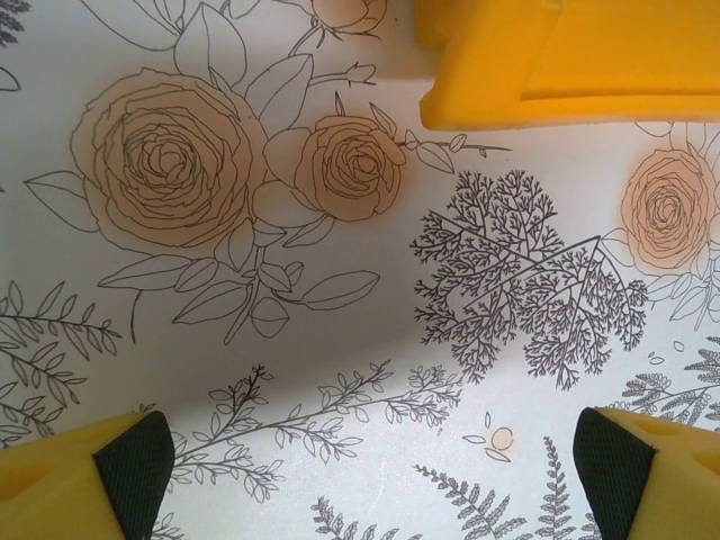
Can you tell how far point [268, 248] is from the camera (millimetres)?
105 mm.

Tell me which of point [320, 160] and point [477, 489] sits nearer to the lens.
Point [320, 160].

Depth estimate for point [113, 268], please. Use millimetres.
96 mm.

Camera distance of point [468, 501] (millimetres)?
129 mm.

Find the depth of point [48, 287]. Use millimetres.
93 mm.

